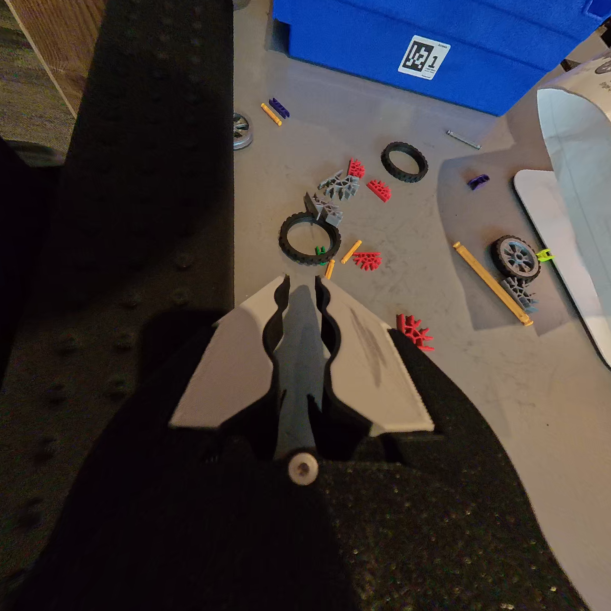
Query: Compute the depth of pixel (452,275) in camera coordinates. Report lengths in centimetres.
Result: Approximately 21.1 centimetres.
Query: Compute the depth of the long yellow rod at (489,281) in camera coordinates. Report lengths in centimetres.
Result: Approximately 21.0 centimetres.
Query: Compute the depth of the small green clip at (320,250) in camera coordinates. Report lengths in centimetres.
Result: Approximately 19.1 centimetres.
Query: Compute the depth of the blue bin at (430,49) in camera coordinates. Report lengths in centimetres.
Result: Approximately 25.0 centimetres.
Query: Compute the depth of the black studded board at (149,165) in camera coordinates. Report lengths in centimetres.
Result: Approximately 16.0 centimetres.
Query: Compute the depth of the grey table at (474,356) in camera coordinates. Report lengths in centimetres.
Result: Approximately 18.8 centimetres.
